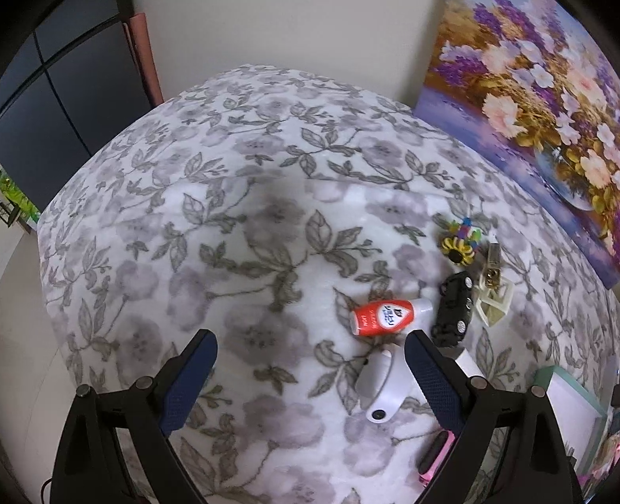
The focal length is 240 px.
**Question:** Does the spot at pixel (327,372) appear deeper in the image than the spot at pixel (157,110)?
**Answer:** Nope.

**Question:** Is the spot at pixel (375,414) less than 9 centimetres from the camera?
**Answer:** Nope.

**Question:** How far are the spot at pixel (336,431) and the spot at pixel (260,397) from each other? Round it.
**Answer:** 7 centimetres.

**Question:** Compute the depth of the spot at pixel (336,431) in camera coordinates. Round it.
**Answer:** 15 centimetres.

**Question:** depth of the spot at pixel (349,346)
Round it.
**Answer:** 19 centimetres.

